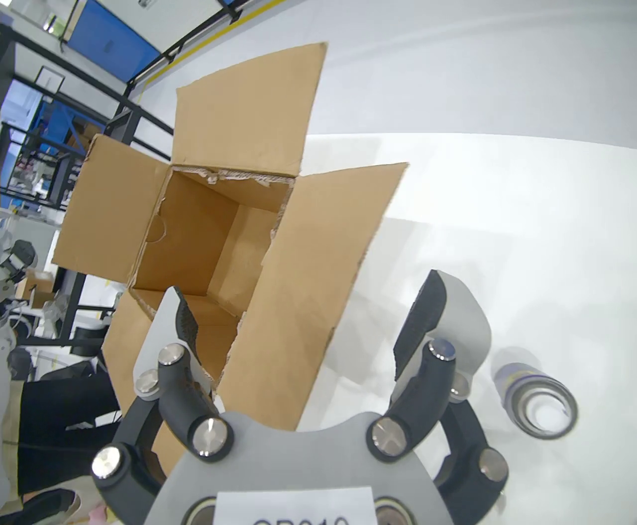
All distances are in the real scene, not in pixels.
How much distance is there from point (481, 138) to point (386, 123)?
88.4 centimetres

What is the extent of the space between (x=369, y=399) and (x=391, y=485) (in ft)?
0.959

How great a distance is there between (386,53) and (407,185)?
125.6 centimetres

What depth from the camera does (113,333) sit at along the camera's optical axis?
1.256 ft

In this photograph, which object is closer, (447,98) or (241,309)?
(241,309)

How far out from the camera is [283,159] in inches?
9.44

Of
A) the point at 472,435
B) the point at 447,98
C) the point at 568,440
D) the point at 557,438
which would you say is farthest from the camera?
the point at 447,98

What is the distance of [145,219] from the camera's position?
0.408m

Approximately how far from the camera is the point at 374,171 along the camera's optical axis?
0.159 meters

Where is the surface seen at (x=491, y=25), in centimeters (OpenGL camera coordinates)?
(73.0, 99.2, -86.8)

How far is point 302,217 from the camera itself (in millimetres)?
195

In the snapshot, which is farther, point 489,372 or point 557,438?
point 489,372

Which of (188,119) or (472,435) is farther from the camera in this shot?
(188,119)

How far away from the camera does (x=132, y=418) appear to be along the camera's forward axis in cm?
7.2

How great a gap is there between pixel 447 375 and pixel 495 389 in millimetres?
244

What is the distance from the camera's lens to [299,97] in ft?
0.742

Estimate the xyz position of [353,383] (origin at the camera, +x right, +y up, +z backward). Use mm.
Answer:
(52, -161, -323)

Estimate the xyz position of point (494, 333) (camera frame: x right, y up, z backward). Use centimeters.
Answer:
(18.9, -7.3, -24.8)

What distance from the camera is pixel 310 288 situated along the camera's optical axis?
0.172 metres

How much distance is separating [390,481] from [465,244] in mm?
287

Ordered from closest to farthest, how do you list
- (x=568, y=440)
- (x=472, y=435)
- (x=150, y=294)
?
(x=472, y=435)
(x=568, y=440)
(x=150, y=294)

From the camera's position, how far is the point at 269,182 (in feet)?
0.864

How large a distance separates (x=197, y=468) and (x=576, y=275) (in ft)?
1.074
